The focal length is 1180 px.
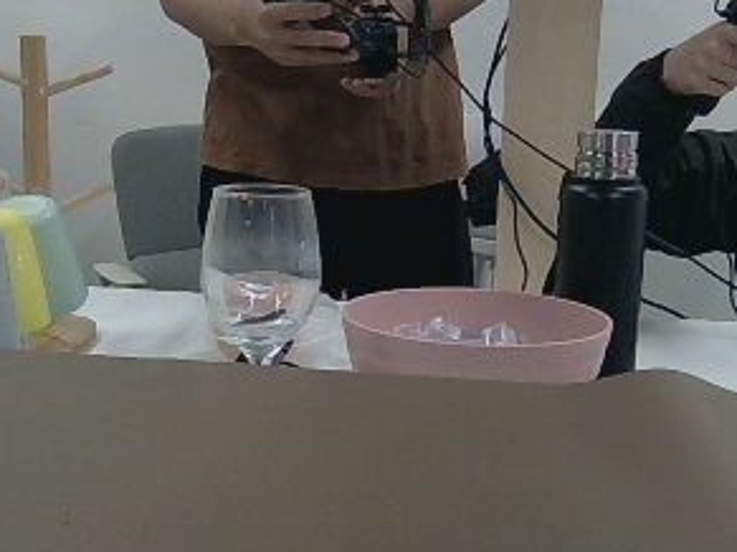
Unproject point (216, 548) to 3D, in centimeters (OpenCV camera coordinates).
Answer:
(-5.5, 9.9, 42.5)

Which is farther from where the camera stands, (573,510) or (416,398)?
(416,398)

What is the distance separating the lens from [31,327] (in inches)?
33.55

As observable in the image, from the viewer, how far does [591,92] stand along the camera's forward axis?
47.94 inches

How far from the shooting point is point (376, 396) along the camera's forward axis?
620 millimetres

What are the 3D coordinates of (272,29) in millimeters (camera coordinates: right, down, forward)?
(-121, -310, 1494)

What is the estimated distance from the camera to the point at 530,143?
4.010 ft

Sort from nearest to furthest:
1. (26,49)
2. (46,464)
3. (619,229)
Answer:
(46,464)
(619,229)
(26,49)

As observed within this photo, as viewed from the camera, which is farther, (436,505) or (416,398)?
(416,398)

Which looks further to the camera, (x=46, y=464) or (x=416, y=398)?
(x=416, y=398)

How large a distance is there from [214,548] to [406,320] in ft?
1.69

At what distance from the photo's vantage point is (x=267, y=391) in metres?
0.62

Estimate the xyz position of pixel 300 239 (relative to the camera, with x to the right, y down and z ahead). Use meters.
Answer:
(-0.043, -0.023, 0.740)

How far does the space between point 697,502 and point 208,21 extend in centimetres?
122.1

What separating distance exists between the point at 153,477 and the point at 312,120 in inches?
45.18

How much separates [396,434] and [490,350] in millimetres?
220

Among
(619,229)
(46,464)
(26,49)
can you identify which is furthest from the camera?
(26,49)

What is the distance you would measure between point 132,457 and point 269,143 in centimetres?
113.4

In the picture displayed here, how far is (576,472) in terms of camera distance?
0.52 meters

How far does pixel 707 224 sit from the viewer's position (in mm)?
1602

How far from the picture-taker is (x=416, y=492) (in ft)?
1.59

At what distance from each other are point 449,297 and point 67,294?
0.30 m

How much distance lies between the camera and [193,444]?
53.8cm
